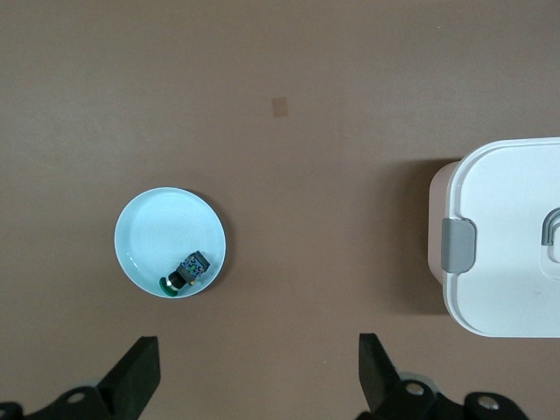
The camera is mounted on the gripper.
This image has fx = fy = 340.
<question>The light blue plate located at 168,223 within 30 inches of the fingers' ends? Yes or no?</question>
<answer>yes</answer>
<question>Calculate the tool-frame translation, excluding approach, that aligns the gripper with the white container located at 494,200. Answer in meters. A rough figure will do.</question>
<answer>0.25 meters to the right, then 0.06 meters up</answer>
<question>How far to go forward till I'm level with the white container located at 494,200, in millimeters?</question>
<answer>226 millimeters</answer>
